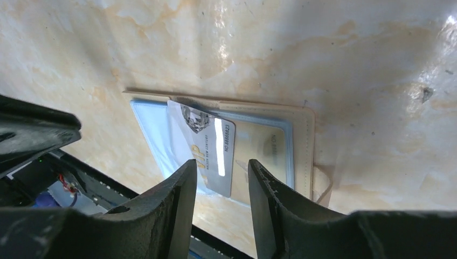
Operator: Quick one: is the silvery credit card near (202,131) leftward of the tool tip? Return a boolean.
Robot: true
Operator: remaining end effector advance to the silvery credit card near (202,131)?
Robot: 3.0 cm
